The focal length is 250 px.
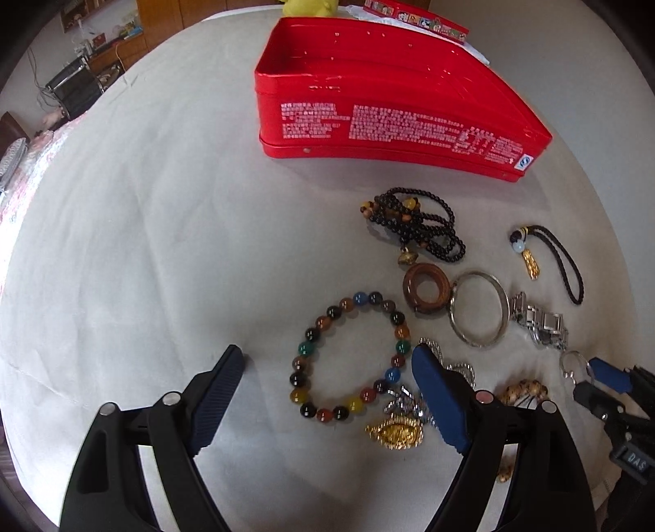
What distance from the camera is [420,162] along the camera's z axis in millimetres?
171

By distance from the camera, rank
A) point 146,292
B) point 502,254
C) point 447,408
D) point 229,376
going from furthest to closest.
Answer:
point 502,254 → point 146,292 → point 229,376 → point 447,408

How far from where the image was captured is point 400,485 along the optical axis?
97mm

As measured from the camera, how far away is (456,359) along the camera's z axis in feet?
0.409

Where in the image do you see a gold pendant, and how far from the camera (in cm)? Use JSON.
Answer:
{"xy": [397, 433], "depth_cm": 10.6}

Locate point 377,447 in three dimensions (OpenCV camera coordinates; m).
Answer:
(0.026, 0.086, 0.105)

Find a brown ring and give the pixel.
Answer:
(425, 288)

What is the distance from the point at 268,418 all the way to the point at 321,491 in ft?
0.163

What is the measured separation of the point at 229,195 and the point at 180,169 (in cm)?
5.6

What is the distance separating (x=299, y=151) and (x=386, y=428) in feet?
0.584

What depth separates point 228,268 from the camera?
0.132m

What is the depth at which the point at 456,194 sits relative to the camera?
0.167m

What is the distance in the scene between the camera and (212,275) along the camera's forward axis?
130 millimetres

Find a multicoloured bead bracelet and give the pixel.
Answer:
[348,354]

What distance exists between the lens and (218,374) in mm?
91

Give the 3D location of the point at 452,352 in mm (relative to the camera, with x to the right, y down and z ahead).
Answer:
(71, 42, 126)

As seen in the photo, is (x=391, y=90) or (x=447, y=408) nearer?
(x=447, y=408)

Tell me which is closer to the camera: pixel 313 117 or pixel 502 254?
pixel 313 117

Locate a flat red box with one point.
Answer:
(417,18)

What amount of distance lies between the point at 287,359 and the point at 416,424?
75 mm

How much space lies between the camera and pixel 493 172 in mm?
175

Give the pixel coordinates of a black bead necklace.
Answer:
(414, 223)

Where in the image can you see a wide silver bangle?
(479, 313)
